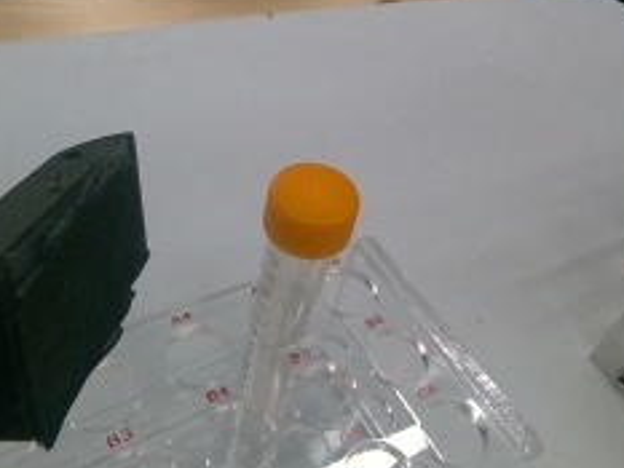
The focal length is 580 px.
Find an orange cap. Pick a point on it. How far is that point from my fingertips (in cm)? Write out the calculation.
Where the fingertips would meet: pixel (383, 162), depth ≈ 11.2 cm
Orange cap: pixel (314, 199), depth ≈ 12.9 cm
Ahead = object depth - fingertip depth = 12.9 - 11.2 = 1.7 cm
Right of the fingertips ≈ -1.4 cm
Down from the fingertips ≈ 0.8 cm
Distance = sqrt(ahead^2 + right^2 + down^2) = sqrt(1.7^2 + (-1.4)^2 + 0.8^2) = 2.3 cm
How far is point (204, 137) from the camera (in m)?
0.33
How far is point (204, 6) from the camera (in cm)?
48.2
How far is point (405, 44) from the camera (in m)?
0.46
